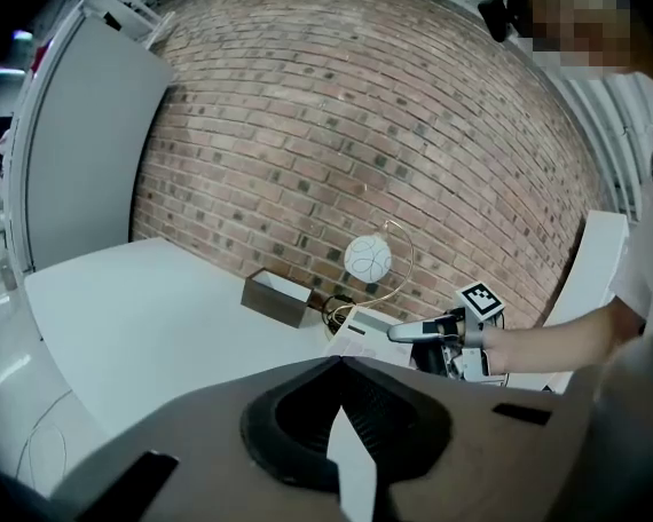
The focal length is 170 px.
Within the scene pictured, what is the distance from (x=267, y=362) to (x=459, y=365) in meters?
0.383

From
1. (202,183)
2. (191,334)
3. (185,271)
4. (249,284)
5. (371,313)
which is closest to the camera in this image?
(371,313)

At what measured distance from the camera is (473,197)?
1.637 feet

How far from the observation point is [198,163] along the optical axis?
22.08 inches

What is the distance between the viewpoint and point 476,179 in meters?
0.481

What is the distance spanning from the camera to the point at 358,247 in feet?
1.452

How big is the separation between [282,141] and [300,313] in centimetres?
56.6

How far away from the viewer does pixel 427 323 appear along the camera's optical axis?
0.720 ft

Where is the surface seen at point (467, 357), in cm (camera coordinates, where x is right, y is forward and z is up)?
(19.2, 17.2, -13.2)

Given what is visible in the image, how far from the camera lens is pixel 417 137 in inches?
18.79

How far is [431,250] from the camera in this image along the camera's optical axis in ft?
1.853

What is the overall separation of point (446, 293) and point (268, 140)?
881mm

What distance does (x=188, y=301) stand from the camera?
41.6 centimetres

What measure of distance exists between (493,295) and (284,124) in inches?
28.80

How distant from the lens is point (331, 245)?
0.596m

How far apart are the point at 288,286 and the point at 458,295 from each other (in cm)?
50.9

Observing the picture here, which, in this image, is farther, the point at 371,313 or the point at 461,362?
the point at 371,313

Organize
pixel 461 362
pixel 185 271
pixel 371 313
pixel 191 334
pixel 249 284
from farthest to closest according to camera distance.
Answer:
pixel 185 271 > pixel 249 284 > pixel 191 334 > pixel 371 313 > pixel 461 362

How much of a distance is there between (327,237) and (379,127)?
0.417 m

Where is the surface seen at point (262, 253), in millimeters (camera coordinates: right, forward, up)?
(-234, 624, 29)

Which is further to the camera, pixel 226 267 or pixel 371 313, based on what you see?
pixel 226 267

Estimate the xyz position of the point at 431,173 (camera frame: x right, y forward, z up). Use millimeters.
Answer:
(353, 502, 308)

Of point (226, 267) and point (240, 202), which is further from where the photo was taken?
point (226, 267)
